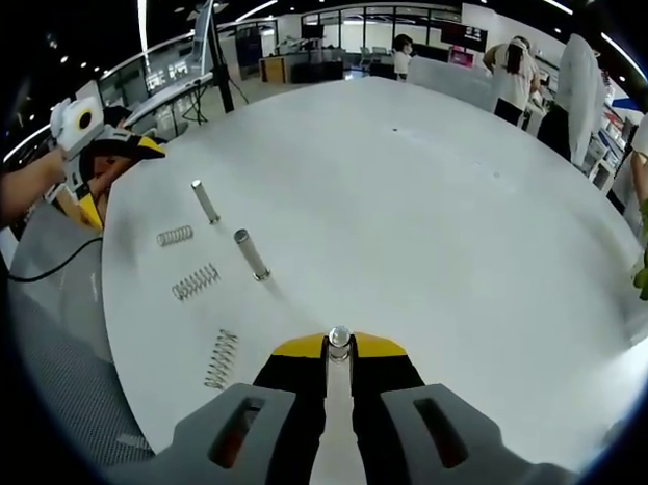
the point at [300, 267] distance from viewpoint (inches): 8.0
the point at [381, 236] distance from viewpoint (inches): 8.6
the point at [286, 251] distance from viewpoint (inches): 8.4
